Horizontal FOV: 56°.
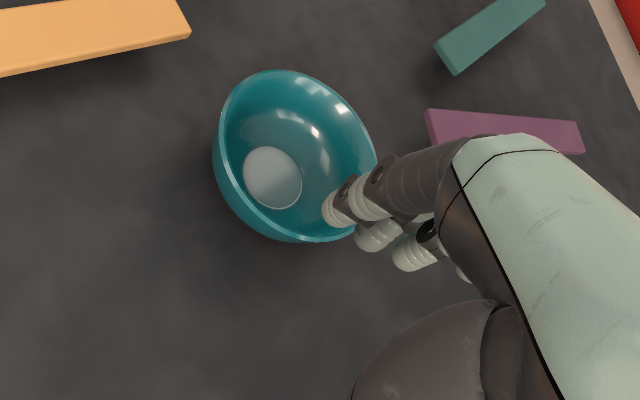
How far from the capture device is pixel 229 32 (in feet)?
1.238

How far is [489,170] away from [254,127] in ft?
0.787

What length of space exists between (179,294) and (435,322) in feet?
0.725

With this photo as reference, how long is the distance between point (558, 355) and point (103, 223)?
25.3 cm

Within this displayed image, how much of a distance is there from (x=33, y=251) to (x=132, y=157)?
0.228ft

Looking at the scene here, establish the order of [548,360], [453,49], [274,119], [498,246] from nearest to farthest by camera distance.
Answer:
[548,360], [498,246], [274,119], [453,49]

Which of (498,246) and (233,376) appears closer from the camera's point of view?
(498,246)

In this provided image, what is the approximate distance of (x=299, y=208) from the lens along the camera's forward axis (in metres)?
0.350

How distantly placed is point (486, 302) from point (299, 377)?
23.8 centimetres

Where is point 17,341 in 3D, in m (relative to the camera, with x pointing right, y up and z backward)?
(-0.130, -0.061, -0.256)

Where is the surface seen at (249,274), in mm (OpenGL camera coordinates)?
(-39, -41, -328)

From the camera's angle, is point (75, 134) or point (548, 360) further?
point (75, 134)

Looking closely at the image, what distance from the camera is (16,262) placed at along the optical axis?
26.6 cm

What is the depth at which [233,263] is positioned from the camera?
325 mm

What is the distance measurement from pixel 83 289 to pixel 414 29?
33.0 centimetres

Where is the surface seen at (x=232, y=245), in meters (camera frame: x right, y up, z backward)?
(-0.048, -0.025, -0.328)

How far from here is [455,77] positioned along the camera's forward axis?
0.492 m

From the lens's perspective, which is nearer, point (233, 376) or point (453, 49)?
point (233, 376)

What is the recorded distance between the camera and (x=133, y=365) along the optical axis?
0.915ft

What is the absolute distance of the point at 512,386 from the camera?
9.1cm

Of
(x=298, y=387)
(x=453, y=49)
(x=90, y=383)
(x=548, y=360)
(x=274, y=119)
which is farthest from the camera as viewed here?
(x=453, y=49)

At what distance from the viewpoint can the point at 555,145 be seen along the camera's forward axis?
488 mm

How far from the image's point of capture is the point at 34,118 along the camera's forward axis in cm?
29.2
